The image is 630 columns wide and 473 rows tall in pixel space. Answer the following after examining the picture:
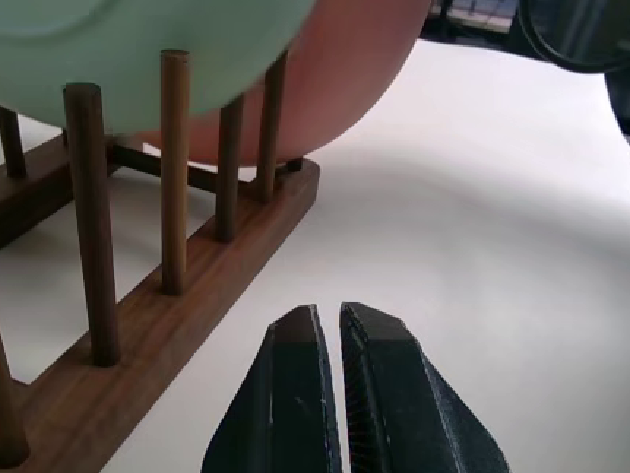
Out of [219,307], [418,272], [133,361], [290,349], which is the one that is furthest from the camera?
[418,272]

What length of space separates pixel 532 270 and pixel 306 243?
104mm

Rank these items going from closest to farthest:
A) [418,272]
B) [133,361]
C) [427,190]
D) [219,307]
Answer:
[133,361]
[219,307]
[418,272]
[427,190]

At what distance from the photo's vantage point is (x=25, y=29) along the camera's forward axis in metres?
0.17

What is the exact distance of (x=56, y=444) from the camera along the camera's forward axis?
13.2 centimetres

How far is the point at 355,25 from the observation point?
0.705 feet

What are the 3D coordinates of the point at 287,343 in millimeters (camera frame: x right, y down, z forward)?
(-4, 15, 82)

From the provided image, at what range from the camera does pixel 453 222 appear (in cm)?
29.5

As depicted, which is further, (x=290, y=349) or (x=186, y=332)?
(x=186, y=332)

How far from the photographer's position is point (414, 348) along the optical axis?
0.264 feet

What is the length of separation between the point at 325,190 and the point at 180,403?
15.8 centimetres

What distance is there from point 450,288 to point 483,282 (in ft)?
0.06

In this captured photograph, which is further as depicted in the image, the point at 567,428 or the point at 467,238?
the point at 467,238

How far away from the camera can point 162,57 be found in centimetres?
15.1

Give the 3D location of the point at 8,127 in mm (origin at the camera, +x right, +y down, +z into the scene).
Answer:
(-123, -44, 226)

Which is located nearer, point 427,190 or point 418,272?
point 418,272

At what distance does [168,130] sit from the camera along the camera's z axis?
6.22 inches

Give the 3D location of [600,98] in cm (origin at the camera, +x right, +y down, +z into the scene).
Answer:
(24.5, -11.9, 52.0)

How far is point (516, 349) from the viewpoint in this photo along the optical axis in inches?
8.60

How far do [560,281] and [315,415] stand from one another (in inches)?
8.89

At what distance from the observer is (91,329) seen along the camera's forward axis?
14.9cm

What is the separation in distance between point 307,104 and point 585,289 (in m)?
0.15

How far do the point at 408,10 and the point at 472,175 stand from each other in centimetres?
14.8
